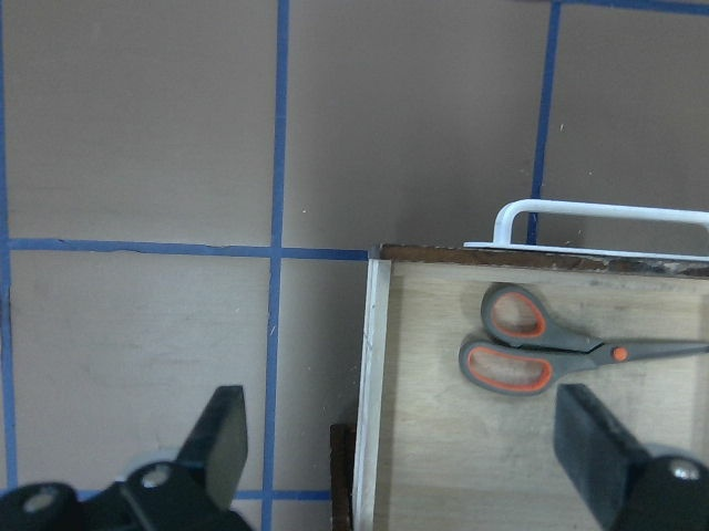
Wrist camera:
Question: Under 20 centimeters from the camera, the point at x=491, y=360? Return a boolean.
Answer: false

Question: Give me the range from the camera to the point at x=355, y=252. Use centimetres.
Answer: 47.9 centimeters

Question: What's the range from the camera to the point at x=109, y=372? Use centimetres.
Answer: 47.7 centimeters

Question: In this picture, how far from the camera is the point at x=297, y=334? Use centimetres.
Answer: 48.6 centimeters

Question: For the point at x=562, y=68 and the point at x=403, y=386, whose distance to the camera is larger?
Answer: the point at x=562, y=68

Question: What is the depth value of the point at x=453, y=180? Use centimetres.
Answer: 47.8 centimeters

